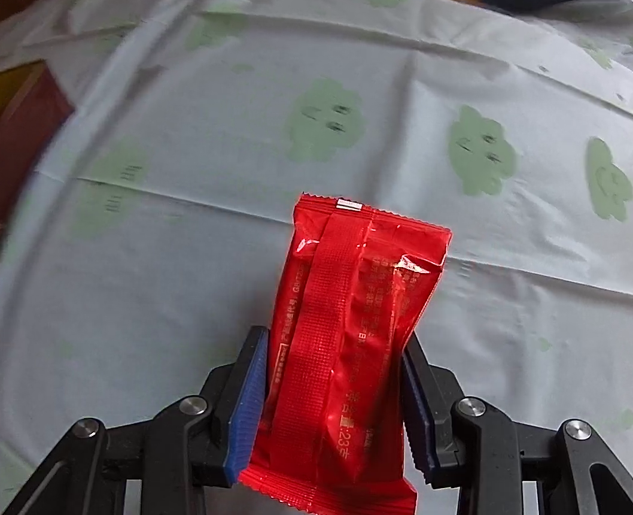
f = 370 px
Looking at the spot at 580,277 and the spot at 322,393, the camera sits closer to the spot at 322,393.
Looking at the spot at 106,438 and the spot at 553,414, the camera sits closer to the spot at 106,438.
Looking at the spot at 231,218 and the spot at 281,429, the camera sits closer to the spot at 281,429.
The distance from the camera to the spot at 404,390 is 97 millimeters.
